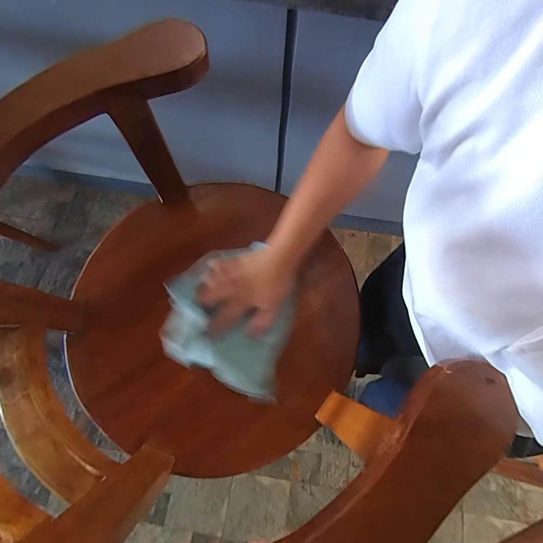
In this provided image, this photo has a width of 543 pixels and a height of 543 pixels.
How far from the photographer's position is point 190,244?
1.704ft

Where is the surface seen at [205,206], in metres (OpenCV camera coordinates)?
(-0.108, -0.107, 0.521)

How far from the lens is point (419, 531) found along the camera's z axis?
0.731ft

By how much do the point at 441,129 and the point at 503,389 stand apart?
19.9 centimetres

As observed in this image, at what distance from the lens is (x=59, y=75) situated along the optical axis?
319 mm

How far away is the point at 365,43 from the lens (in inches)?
26.54

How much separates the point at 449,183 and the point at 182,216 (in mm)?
398

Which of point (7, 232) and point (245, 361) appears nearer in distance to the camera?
point (245, 361)

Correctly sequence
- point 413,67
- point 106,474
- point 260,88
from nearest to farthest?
1. point 413,67
2. point 106,474
3. point 260,88

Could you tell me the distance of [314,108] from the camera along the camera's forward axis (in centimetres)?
77.8

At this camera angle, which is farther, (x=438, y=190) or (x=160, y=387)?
(x=160, y=387)

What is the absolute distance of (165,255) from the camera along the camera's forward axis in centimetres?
50.8

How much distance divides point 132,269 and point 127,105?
0.780 ft

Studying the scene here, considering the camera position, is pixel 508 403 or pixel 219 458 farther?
pixel 219 458

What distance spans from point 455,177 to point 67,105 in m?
0.356

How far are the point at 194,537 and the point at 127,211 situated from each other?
51.33 inches

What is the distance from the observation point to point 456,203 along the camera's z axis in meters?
0.210

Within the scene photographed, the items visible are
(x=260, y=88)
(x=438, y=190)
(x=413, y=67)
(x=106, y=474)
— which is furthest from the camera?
(x=260, y=88)

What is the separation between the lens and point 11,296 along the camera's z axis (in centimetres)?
35.0

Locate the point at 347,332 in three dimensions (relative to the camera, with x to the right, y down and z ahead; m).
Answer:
(0.113, 0.090, 0.471)

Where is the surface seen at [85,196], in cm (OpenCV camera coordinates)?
(-88.5, -35.6, 151.2)

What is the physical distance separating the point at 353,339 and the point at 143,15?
604 mm

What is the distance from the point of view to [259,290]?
17.63 inches
